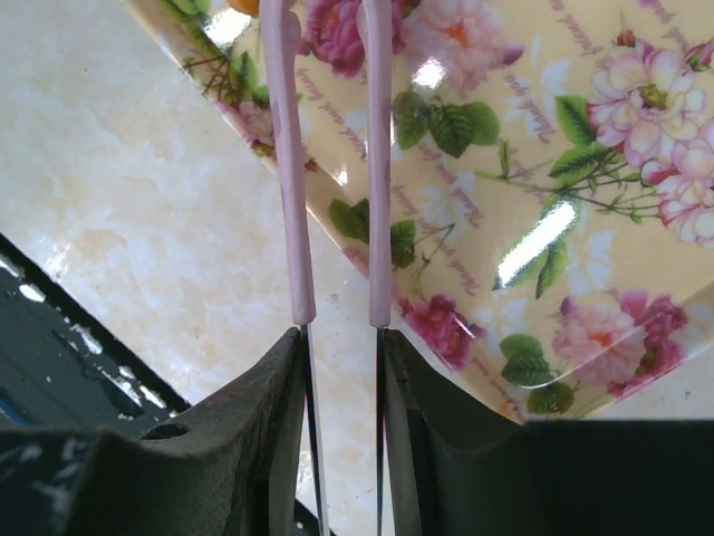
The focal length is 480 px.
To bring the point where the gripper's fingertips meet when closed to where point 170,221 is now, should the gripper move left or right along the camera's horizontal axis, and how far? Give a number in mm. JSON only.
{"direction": "left", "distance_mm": 72}

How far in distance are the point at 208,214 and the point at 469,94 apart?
0.354 feet

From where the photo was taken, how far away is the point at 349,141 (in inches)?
6.74

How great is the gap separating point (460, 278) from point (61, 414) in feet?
0.644

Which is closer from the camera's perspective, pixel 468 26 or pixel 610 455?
pixel 610 455

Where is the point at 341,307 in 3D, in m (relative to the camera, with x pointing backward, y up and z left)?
(-0.193, -0.016, 0.006)

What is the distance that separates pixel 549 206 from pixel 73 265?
195 mm

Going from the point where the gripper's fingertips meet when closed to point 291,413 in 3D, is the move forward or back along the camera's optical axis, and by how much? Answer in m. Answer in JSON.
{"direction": "back", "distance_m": 0.041}

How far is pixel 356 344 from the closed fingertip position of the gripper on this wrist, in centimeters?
4.9

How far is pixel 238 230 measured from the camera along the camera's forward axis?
7.54 inches

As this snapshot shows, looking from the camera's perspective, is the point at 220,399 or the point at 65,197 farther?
the point at 65,197

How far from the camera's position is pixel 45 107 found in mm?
191

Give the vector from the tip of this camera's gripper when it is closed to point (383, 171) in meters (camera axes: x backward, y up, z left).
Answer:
(-0.010, 0.053, -0.012)

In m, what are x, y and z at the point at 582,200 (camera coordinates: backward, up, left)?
(-0.163, 0.023, -0.077)

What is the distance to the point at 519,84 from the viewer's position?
156 millimetres

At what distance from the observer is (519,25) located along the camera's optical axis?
15.1 centimetres

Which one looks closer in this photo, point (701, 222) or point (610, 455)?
point (610, 455)

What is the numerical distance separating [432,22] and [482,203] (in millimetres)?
62

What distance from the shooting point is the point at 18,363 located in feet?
0.732

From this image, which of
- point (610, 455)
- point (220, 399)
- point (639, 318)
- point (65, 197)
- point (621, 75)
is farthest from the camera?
point (65, 197)

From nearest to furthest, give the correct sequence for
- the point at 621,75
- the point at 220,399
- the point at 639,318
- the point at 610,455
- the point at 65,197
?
the point at 610,455, the point at 220,399, the point at 621,75, the point at 639,318, the point at 65,197

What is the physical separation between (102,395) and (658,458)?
239 millimetres

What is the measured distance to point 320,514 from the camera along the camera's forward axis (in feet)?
0.726

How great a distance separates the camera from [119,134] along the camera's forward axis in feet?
0.620

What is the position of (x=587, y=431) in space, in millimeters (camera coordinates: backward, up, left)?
(-34, -12, -16)

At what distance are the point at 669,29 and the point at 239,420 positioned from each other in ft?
0.540

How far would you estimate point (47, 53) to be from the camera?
18.5 centimetres
